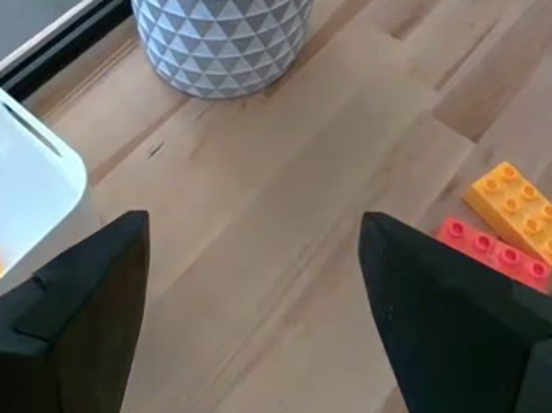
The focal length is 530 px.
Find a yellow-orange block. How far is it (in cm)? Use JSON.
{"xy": [505, 198], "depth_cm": 32.2}
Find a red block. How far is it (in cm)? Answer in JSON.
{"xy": [533, 269], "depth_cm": 30.3}
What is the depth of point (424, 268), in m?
0.08
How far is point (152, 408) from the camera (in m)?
0.29
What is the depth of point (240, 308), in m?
0.32
